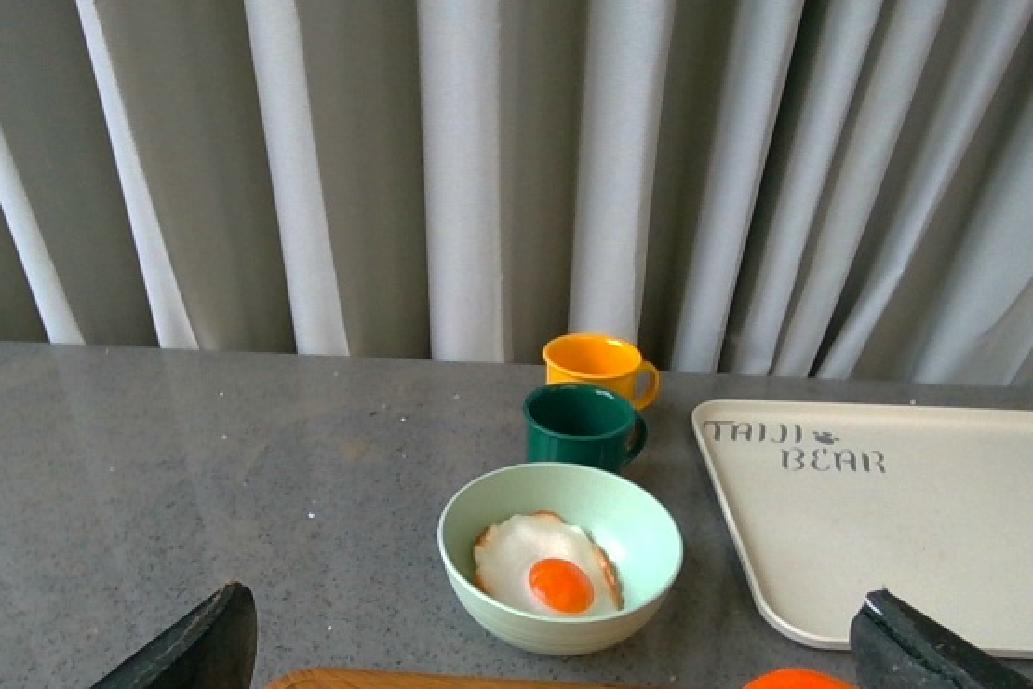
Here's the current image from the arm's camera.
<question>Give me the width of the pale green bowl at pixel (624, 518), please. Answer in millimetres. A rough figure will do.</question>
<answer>About 124 mm across.</answer>
